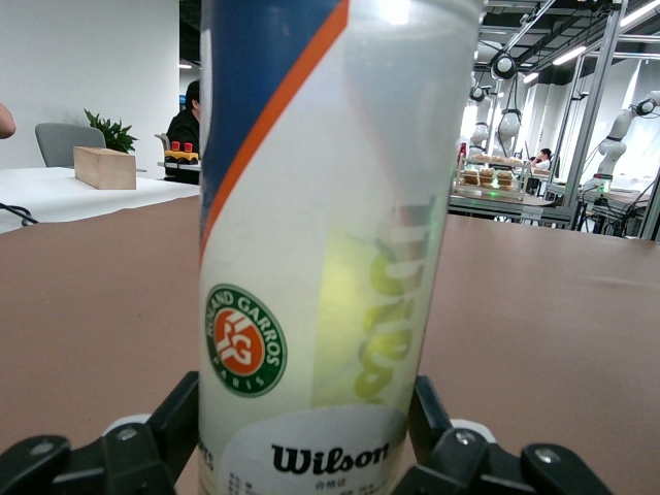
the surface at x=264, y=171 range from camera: 3.5 in
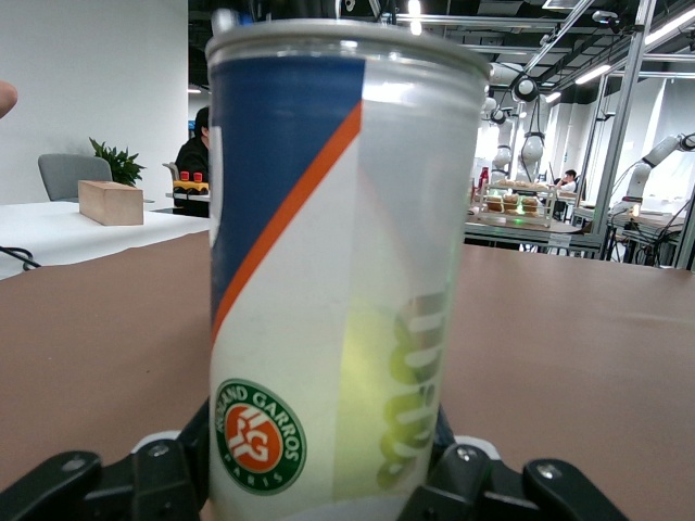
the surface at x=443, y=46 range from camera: 3.2 in
